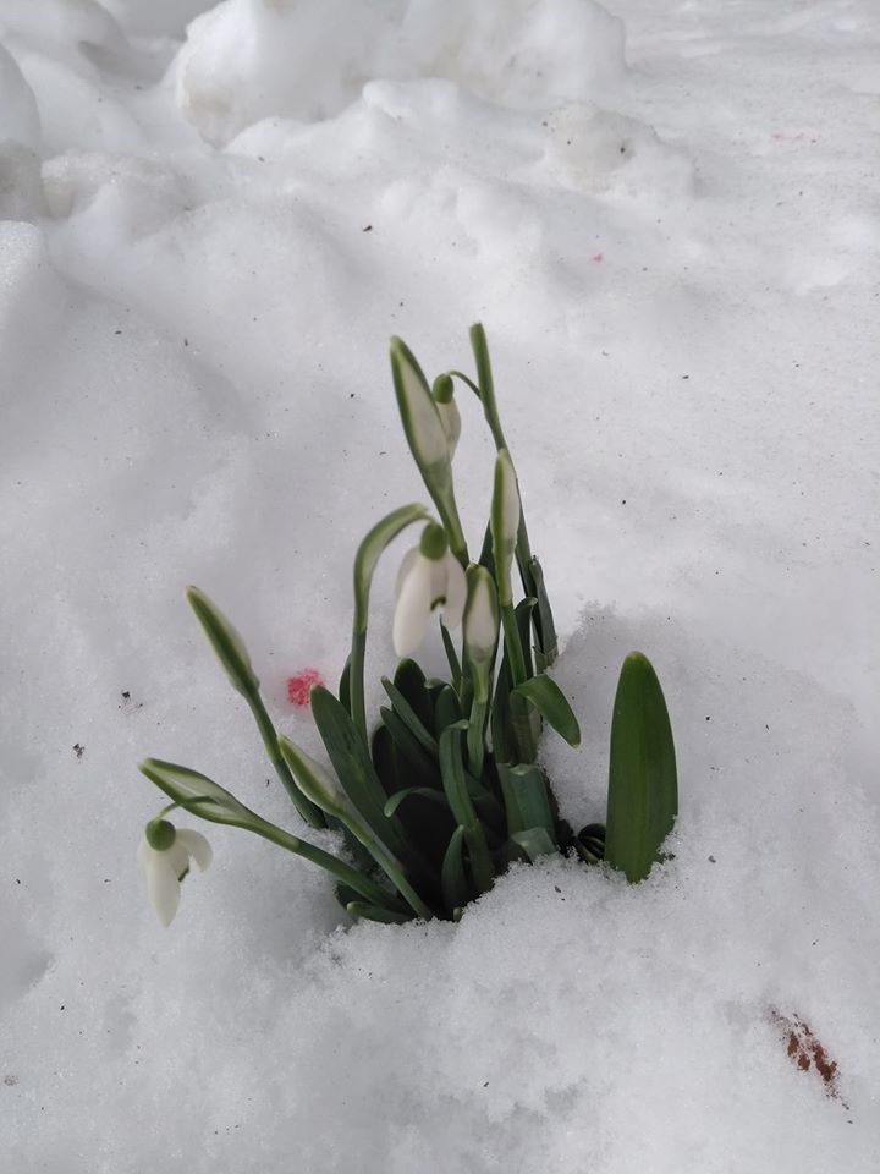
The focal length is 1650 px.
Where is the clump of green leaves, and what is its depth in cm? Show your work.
Location: (452, 727)
Edges: (428, 917), (477, 325)
Apparent span = √((477 - 428)² + (917 - 325)²) = 594 px
Real span ≈ 12.9 cm
Distance from the camera = focal length × real span / apparent span = 1650 × 12.9 / 594 = 35.8 cm
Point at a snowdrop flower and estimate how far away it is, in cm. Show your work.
Location: (427, 590)
Edges: (408, 656), (441, 526)
Apparent span = √((441 - 408)² + (656 - 526)²) = 134 px
Real span ≈ 2.4 cm
Distance from the camera = focal length × real span / apparent span = 1650 × 2.4 / 134 = 29.6 cm
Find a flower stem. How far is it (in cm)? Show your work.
Location: (281, 764)
Edges: (247, 694), (315, 827)
Apparent span = √((315 - 247)² + (827 - 694)²) = 149 px
Real span ≈ 3.2 cm
Distance from the camera = focal length × real span / apparent span = 1650 × 3.2 / 149 = 35.4 cm
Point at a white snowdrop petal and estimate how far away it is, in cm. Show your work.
Location: (412, 608)
Edges: (403, 656), (422, 555)
Apparent span = √((422 - 403)² + (656 - 555)²) = 103 px
Real span ≈ 1.8 cm
Distance from the camera = focal length × real span / apparent span = 1650 × 1.8 / 103 = 28.8 cm
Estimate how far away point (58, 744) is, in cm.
41.7
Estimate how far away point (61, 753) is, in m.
0.415
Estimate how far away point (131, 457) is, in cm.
46.6
